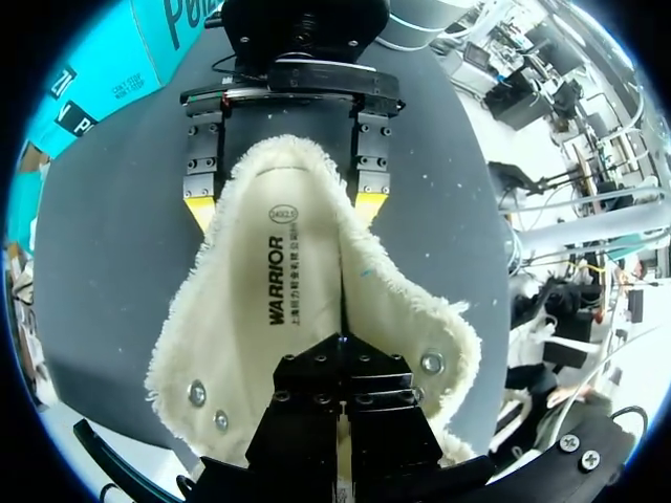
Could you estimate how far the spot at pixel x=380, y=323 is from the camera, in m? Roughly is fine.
0.10 meters.
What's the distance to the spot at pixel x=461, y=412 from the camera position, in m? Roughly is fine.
0.18 meters.
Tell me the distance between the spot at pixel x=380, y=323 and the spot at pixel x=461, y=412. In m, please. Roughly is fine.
0.21 meters.
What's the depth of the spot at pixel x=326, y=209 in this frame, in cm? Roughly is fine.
12 centimeters.
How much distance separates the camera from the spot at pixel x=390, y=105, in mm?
112 millimeters.
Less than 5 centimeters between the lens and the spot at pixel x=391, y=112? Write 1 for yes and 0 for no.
0
